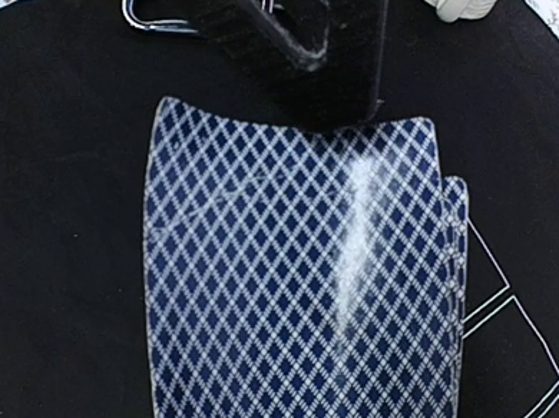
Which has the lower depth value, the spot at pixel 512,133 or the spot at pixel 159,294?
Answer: The spot at pixel 159,294 is in front.
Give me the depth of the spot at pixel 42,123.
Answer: Around 0.264 meters.
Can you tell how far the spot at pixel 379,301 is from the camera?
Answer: Its depth is about 0.086 meters.
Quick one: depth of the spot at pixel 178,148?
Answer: 0.091 meters, roughly.
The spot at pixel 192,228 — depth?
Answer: 0.086 meters.
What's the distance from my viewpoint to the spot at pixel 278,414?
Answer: Depth: 0.080 meters.
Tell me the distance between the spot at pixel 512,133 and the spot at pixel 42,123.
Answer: 0.337 meters or so.
